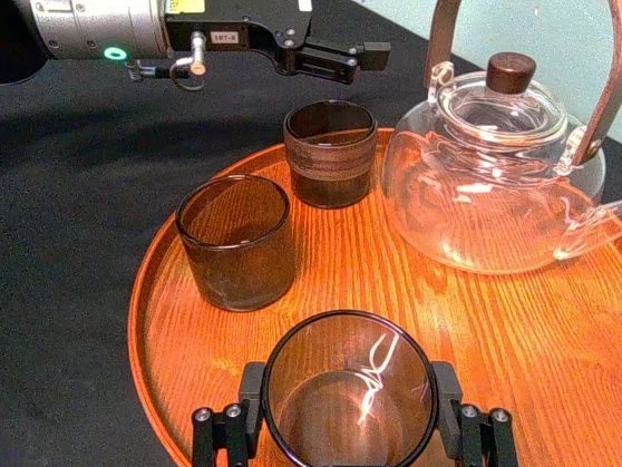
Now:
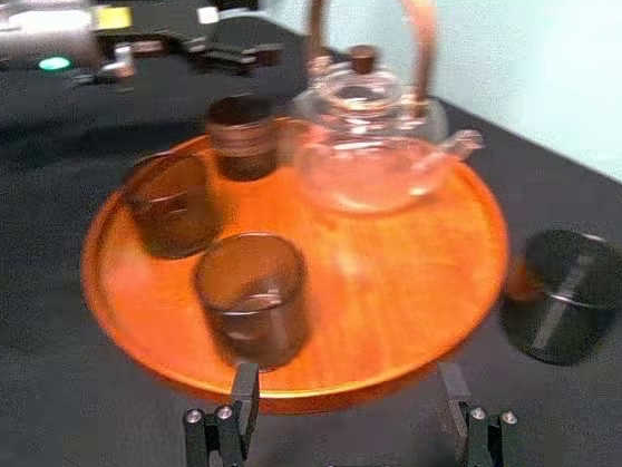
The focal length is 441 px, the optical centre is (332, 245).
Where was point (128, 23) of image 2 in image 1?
[207, 8]
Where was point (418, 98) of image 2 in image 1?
[590, 139]
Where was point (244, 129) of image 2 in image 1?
[334, 149]
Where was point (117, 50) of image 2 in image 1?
[191, 41]
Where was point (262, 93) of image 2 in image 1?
[347, 92]
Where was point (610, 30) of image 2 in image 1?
out of view
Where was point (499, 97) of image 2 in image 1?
out of view
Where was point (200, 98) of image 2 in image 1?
[275, 94]
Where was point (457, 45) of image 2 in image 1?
[600, 51]
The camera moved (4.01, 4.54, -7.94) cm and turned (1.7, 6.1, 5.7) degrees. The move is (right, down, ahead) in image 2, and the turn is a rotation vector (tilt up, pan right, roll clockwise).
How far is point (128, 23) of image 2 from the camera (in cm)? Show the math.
Match in image 1: (207, 8)
Lens distortion: small
Corrected for the turn = (207, 8) rotated by (-1.7, -6.1, -5.7) degrees = (134, 32)
Disparity in y = 32 - 23 = 9 px, too small to triangulate
Estimated depth ≈ 36.7 cm
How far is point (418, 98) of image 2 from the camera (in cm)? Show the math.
Match in image 1: (590, 139)
Lens distortion: small
Corrected for the turn = (590, 139) rotated by (-1.7, -6.1, -5.7) degrees = (519, 137)
Disparity in x = 519 - 418 = 101 px
Pixels from centre = 519 - 332 = 187 px
Depth = (focal length * move right - pixels from centre * move ahead) / disparity = (441 * 4.01 - 187 * (-7.94)) / 101 = (1768.41 - (-1484.78)) / 101 = 3253.19 / 101 = 32.2 cm
